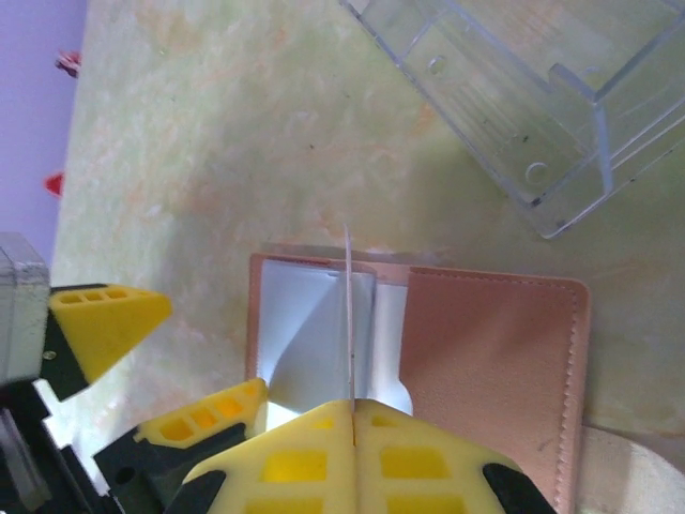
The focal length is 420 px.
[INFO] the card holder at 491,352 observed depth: 14 centimeters
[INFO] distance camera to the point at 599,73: 12 centimeters
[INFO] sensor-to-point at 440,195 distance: 16 centimeters
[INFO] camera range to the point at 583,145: 13 centimeters
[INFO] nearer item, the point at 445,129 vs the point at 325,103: the point at 445,129
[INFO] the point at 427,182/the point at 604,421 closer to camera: the point at 604,421
